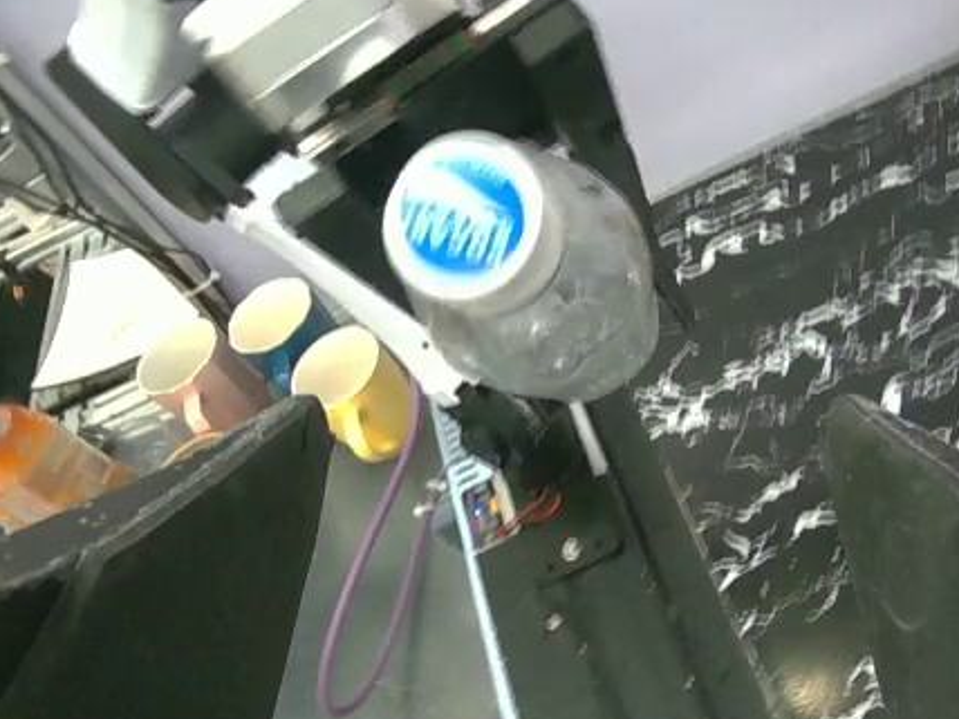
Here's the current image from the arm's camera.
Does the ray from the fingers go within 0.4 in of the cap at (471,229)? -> No
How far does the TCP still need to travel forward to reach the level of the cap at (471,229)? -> 1.2 in
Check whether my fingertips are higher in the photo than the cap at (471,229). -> No
